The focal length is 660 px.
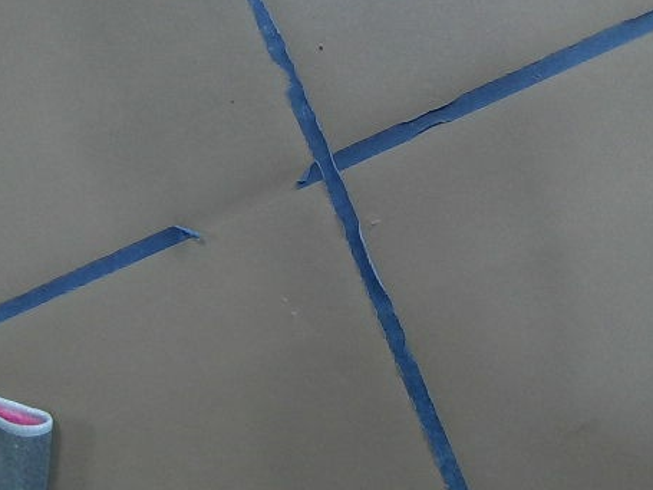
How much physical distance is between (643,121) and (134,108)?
0.266 m

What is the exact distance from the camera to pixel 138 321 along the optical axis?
1.232 feet

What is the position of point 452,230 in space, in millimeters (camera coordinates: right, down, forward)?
(65, -7, 338)

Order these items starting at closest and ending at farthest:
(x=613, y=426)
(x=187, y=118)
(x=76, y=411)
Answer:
(x=613, y=426) → (x=187, y=118) → (x=76, y=411)

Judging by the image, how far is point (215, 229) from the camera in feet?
1.192

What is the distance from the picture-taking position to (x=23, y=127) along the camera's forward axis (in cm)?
38.3

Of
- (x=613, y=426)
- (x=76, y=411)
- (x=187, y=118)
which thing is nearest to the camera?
(x=613, y=426)

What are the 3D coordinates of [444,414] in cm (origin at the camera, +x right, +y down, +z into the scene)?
(6.1, 8.8, 34.4)

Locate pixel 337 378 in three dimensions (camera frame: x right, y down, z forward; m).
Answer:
(0.006, 0.071, 0.355)

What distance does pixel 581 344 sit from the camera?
12.96 inches

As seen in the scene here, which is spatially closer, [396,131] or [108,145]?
[396,131]

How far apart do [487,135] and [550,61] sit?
4.7cm

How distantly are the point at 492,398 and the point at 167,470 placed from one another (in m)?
0.185

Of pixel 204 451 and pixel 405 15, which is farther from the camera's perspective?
pixel 204 451

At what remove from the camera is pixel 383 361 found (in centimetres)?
34.9

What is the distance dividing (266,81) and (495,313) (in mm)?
171

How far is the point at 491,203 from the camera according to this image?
1.095ft

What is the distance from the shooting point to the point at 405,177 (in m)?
0.342

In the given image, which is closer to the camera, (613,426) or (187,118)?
(613,426)

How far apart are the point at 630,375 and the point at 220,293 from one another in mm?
215

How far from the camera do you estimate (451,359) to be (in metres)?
0.342

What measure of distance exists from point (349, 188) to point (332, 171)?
13mm

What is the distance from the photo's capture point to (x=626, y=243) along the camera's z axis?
322 millimetres
